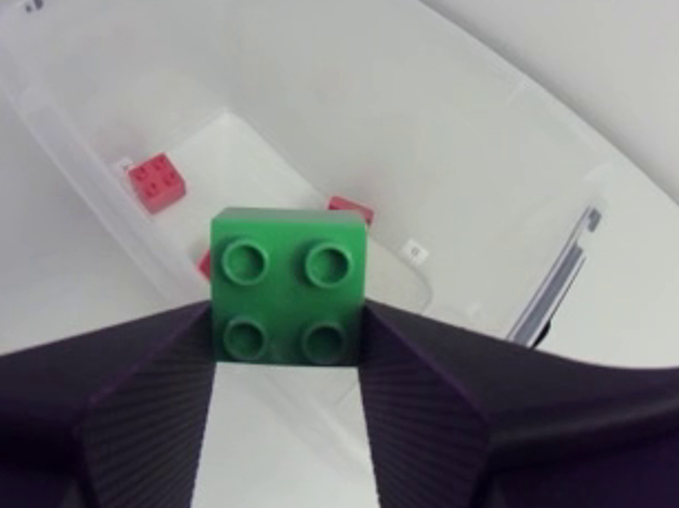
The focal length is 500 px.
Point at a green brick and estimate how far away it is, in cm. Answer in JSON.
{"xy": [293, 286], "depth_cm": 9.5}
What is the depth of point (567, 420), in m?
0.040
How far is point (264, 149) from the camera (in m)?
0.405
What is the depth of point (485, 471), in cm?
4.2
